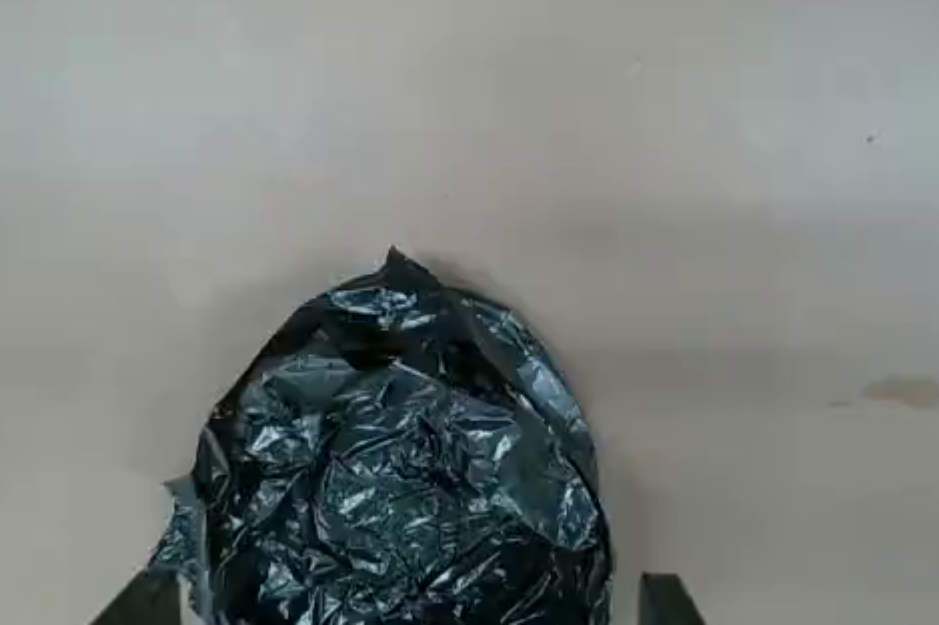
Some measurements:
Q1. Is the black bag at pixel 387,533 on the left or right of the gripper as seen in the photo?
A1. Left, judging by the image.

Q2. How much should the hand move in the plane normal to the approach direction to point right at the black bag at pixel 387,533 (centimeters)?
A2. Shift 5.1 cm to the left and 15.4 cm down.

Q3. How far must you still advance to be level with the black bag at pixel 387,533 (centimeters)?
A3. The black bag at pixel 387,533 is 41.3 cm ahead.

